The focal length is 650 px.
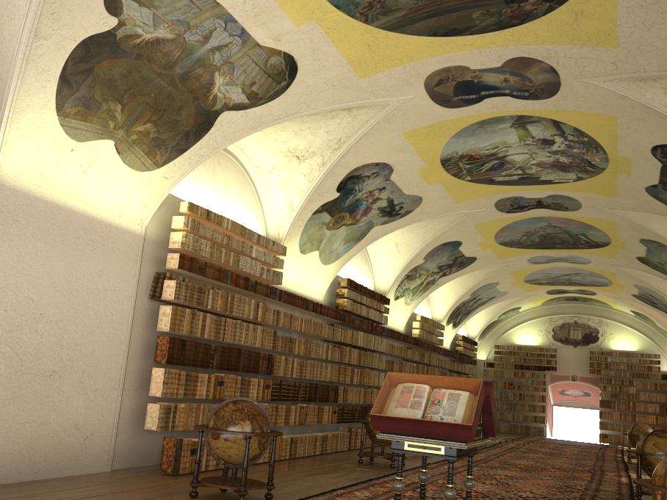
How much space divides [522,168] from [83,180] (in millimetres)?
10801

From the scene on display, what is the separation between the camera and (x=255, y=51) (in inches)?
408

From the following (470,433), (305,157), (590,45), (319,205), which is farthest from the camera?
(319,205)

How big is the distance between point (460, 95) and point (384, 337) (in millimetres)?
11567

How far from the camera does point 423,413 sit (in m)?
7.79

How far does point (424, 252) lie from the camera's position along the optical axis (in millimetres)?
22096

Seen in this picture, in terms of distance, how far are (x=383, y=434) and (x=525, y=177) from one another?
1095 cm

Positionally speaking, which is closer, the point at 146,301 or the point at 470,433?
the point at 470,433

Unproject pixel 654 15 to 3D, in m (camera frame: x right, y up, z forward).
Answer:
(4.35, 3.18, 8.99)

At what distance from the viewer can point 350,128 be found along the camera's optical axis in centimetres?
1359

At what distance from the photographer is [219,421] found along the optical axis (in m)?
9.15

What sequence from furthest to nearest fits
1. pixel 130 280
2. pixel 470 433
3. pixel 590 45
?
pixel 130 280 > pixel 590 45 > pixel 470 433

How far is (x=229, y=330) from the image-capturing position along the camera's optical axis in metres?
13.0

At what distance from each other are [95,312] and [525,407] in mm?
30239

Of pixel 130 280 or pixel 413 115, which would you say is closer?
pixel 130 280

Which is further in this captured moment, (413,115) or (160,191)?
(413,115)

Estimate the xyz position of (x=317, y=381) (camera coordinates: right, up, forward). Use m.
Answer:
(-0.45, -3.74, 18.43)

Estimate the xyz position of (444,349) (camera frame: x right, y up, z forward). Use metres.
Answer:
(5.03, -4.49, 29.44)

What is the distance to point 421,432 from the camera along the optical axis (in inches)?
307

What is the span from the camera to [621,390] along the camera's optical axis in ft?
112

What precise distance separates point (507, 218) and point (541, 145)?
20.2ft

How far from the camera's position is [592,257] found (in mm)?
24951

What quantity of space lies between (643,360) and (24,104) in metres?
33.4
